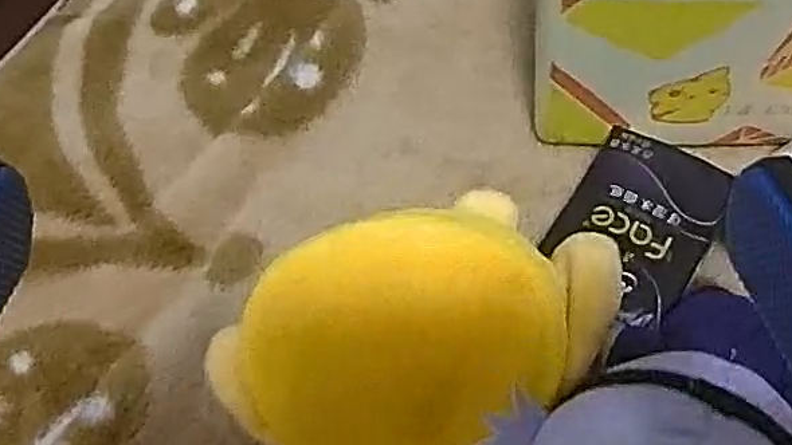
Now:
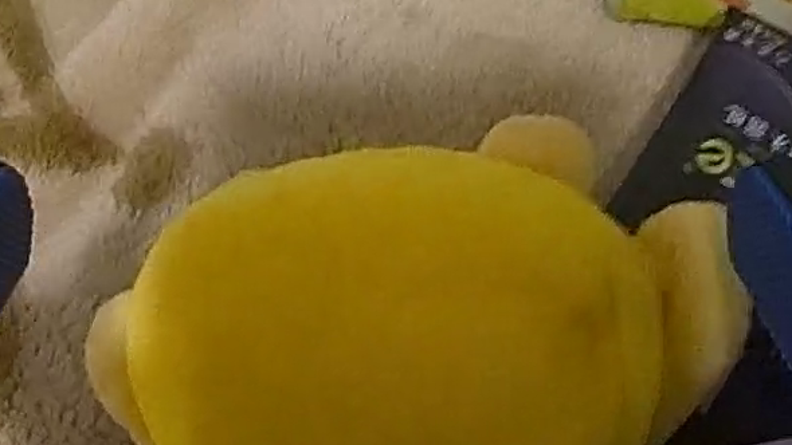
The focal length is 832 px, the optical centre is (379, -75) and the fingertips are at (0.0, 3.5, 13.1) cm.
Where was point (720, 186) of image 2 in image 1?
[607, 234]
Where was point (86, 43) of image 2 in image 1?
[178, 182]
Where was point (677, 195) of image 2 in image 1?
[572, 231]
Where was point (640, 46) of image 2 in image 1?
[562, 159]
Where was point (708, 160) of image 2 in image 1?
[598, 217]
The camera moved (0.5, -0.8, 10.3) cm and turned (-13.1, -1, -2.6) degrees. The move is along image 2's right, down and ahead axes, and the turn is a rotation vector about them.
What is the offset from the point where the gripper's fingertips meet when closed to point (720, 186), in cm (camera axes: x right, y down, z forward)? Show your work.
Same point in image 1: (607, 234)
Lens distortion: too large to triangulate
Depth by eye ≈ 14.4 cm
Right of the camera ≈ 6.5 cm
Down from the camera ≈ 5.0 cm
From the fingertips = (right, down, depth) - fingertips = (6.5, 5.0, 14.4) - (0.0, 3.5, 13.1) = (6.5, 1.5, 1.3) cm
Is that point where the fingertips would close? no
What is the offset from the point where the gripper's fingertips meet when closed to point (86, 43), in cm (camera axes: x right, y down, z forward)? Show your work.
Same point in image 1: (178, 182)
Lens distortion: significant, but it mostly cancels in the depth
Without the rotation = (178, 182) rotated by (13.1, 1, 2.6) degrees = (195, -25)
Shift in x = 195 - 86 = 109 px
Pixels from centre = 195 - 379 = -184 px
Depth = (focal length × move right - pixels from centre × move ahead) / shift = (832 × 0.5 - (-184) × 10.3) / 109 = (416 - (-1895.2)) / 109 = 2311.2 / 109 = 21.2 cm
Right of the camera ≈ -7.9 cm
Down from the camera ≈ 3.2 cm
From the fingertips = (right, down, depth) - fingertips = (-7.9, 3.2, 21.2) - (0.0, 3.5, 13.1) = (-7.9, -0.3, 8.1) cm
Is that point where the fingertips would close? no
